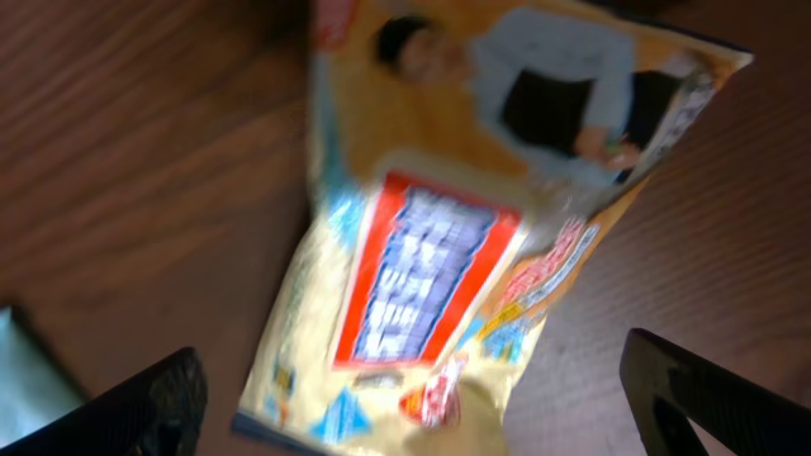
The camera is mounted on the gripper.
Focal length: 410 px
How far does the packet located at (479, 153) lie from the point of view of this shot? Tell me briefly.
0.115 m, roughly.
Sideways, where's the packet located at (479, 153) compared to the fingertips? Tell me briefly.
Roughly 0.022 m right.
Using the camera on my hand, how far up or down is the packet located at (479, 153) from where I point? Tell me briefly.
0.042 m up.
